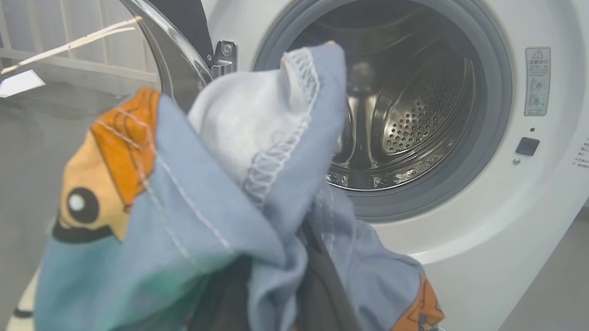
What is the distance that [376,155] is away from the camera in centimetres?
45.1

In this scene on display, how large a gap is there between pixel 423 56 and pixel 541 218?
25.4 cm

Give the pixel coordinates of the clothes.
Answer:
(183, 214)

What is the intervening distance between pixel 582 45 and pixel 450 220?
0.821 feet

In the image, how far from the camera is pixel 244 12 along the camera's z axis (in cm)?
34.8

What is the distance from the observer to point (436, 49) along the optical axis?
360 mm

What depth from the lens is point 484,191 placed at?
0.417 m

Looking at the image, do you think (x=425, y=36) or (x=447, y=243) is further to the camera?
(x=447, y=243)

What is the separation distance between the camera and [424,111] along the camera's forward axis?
410 mm

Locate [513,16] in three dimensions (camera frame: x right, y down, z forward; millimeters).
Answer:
(229, -155, 322)

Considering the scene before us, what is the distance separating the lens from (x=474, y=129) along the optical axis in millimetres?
390

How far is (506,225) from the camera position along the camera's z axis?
416mm

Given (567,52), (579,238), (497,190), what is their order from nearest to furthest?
(567,52) → (497,190) → (579,238)

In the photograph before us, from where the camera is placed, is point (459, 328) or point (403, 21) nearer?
point (403, 21)

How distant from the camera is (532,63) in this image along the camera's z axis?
1.116ft

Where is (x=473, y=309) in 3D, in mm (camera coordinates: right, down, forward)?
(268, 216, 486)

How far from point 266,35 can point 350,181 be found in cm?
23.7

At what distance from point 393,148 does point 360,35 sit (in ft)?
0.534
